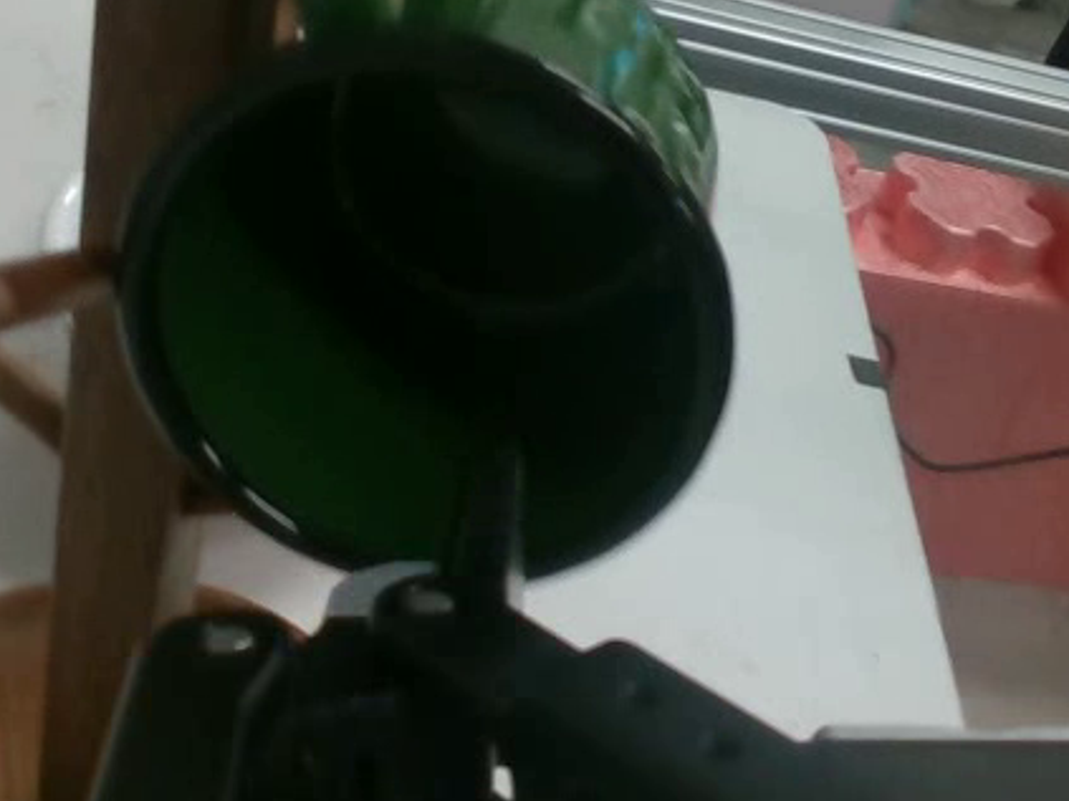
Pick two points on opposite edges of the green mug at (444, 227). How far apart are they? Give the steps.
Real span ≈ 8.2 cm
Edge pixels: (195, 119), (730, 353)
Span in pixels = sqrt((730 - 195)^2 + (353 - 119)^2) = 584 px
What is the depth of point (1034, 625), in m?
1.33
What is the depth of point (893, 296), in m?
1.19
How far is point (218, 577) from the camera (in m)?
0.47
